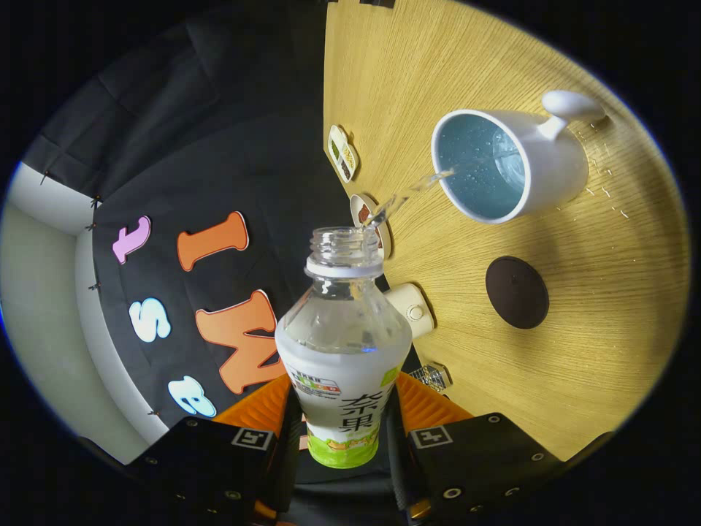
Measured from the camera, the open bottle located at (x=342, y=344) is eighty-five millimetres away.
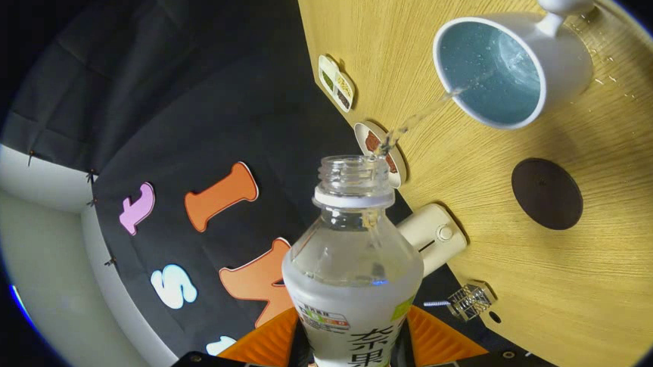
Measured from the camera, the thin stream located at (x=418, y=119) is four hundred twenty-four millimetres away.
